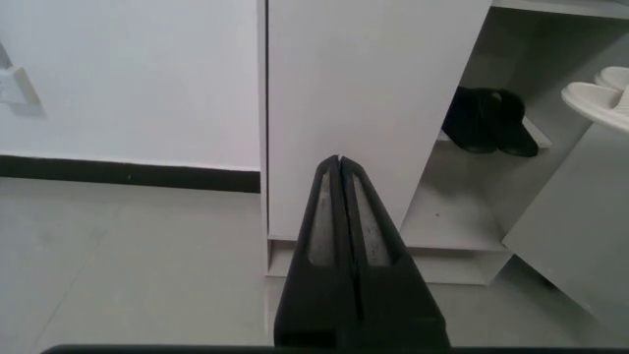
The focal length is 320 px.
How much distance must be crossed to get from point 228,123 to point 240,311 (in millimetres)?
398

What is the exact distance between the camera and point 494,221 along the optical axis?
2.199 feet

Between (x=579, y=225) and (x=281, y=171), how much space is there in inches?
18.57

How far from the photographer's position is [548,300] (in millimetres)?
703

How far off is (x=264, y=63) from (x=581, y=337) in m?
0.812

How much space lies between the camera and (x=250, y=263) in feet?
2.284

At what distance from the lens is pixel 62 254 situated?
0.678 m

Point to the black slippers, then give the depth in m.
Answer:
[488,120], 0.540 m

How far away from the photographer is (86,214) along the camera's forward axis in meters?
0.754

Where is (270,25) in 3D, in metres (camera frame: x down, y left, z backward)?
(-0.163, 0.044, -0.335)

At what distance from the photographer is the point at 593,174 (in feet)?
1.516

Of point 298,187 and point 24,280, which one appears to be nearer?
point 298,187

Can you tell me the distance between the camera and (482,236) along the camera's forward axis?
63.9cm

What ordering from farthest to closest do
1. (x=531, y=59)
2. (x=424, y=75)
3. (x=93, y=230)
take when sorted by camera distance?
(x=93, y=230), (x=531, y=59), (x=424, y=75)

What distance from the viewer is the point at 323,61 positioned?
1.193ft

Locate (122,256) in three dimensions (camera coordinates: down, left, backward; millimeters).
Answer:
(160, 407, -683)

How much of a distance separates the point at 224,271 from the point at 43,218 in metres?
0.453

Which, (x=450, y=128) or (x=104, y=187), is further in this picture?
(x=104, y=187)
